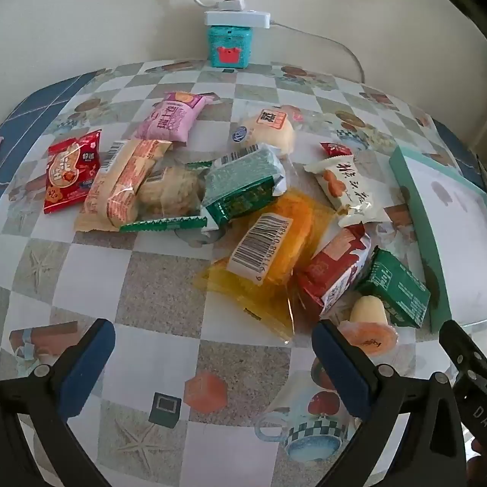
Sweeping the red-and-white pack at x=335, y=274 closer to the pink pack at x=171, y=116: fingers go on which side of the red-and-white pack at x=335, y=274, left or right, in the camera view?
right
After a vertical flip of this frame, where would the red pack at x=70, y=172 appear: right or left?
left
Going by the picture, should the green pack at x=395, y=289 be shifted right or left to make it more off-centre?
right
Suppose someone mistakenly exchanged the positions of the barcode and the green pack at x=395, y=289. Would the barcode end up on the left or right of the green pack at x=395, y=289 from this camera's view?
right
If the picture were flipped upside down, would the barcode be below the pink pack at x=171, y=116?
no
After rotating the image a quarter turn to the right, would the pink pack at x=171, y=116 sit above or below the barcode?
above
